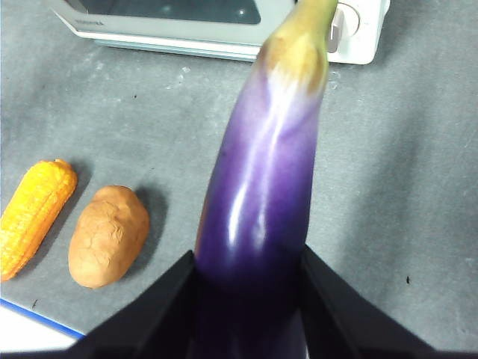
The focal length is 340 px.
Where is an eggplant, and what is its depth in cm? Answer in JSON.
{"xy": [255, 218], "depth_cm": 9.4}
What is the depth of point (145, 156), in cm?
37.4
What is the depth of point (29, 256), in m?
0.343
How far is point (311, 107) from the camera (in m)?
0.100
